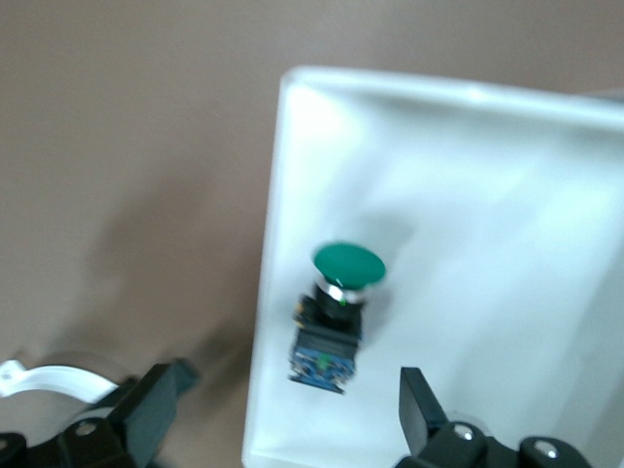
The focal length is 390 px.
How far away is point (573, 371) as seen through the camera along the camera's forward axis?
0.990 ft

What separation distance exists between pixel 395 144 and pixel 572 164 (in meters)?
0.120

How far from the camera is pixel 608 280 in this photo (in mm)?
278

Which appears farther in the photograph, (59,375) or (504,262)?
(59,375)

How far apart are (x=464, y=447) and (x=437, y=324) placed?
21.9cm

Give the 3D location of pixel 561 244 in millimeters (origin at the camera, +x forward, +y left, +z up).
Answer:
(275, -181, -8)

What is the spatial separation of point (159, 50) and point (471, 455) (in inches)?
11.31

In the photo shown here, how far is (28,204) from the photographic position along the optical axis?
0.312 m

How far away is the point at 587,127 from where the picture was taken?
0.816 feet

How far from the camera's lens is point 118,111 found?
0.920ft

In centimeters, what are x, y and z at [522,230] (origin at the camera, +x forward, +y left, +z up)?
(27.5, -15.3, 0.3)

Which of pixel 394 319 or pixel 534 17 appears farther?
pixel 394 319

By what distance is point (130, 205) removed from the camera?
0.303 m

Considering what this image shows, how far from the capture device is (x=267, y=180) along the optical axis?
286mm

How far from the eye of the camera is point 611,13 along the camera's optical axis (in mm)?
231

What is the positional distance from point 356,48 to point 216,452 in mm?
382

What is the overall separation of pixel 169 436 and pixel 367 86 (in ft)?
1.209

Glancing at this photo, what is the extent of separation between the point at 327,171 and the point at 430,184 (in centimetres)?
7.4

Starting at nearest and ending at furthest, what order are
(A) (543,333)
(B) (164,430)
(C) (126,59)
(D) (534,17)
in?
(B) (164,430)
(D) (534,17)
(C) (126,59)
(A) (543,333)

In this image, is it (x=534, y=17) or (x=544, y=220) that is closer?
(x=534, y=17)

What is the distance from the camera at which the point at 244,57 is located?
0.260m

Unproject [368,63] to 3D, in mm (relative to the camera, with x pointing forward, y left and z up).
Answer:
(254, -37, 113)

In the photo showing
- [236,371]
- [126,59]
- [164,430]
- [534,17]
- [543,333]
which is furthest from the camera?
[236,371]
